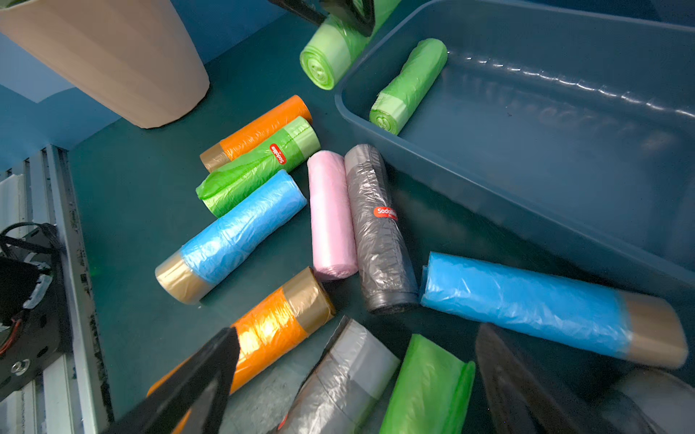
If you stood in front of the camera facing into its lens, which hand would be on the side of the loose rolls: right or left?
right
In the camera view, is neither 'the gripper is left of the loose rolls' nor 'the loose rolls is right of the gripper' false?
no
With the camera held level facing north, which way from centre lies the storage box near (508, 221), west or east?
east
